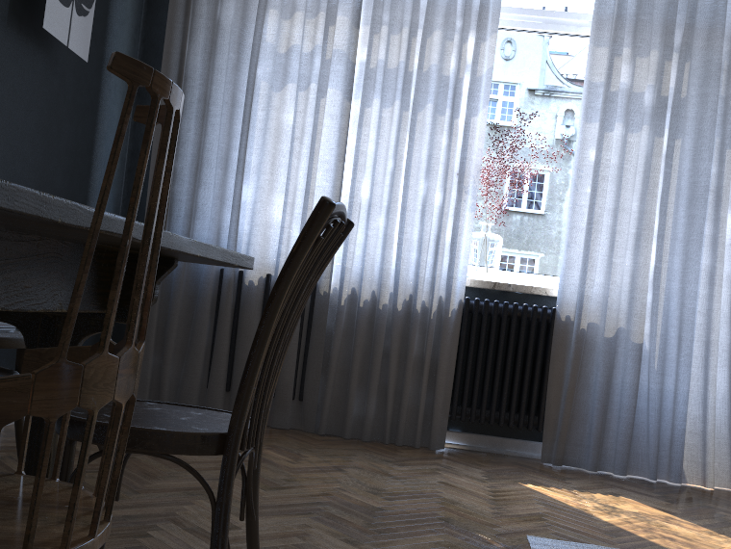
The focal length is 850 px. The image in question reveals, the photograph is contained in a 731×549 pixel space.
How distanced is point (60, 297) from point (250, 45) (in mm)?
2912

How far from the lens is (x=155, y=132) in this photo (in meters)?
4.21

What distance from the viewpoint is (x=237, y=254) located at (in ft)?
6.05

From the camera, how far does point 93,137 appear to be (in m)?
4.01

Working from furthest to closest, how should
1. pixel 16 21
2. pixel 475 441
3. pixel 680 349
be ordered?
pixel 475 441
pixel 680 349
pixel 16 21

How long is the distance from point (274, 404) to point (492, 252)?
4.26 ft

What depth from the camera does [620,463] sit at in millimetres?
3893

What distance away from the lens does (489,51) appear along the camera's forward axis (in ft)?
13.5

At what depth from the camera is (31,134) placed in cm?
343

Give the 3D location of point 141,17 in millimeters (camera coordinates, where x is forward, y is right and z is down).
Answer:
(4446, -1143, -1307)

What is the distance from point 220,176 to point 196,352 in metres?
0.86

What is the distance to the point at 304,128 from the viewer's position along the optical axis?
4207 millimetres

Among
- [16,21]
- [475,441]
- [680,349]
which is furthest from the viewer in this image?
[475,441]

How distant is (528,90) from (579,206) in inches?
31.3

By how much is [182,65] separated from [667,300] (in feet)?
8.45

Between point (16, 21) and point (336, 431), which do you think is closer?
point (16, 21)

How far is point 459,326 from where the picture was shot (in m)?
4.07

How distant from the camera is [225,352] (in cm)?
415

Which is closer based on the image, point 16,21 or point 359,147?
point 16,21

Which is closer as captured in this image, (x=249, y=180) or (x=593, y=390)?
(x=593, y=390)

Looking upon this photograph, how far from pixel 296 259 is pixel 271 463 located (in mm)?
2005

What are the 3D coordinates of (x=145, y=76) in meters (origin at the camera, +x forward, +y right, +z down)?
(0.84, -0.21, -0.19)

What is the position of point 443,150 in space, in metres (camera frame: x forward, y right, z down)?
(4.09, 0.37, -0.59)
